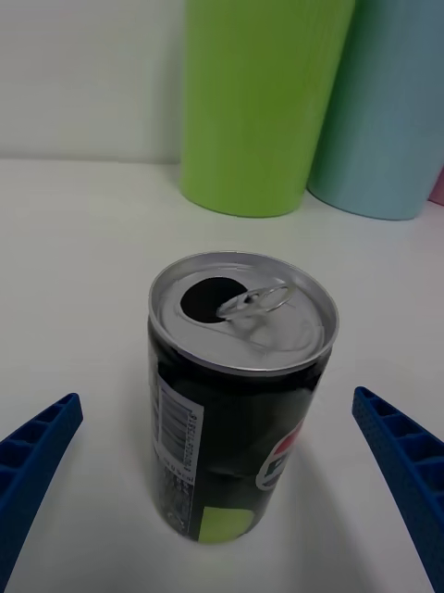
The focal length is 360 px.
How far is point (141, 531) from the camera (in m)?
0.14
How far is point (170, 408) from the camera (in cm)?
10.1
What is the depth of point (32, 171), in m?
0.44
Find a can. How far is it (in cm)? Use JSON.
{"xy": [242, 394], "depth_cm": 8.9}
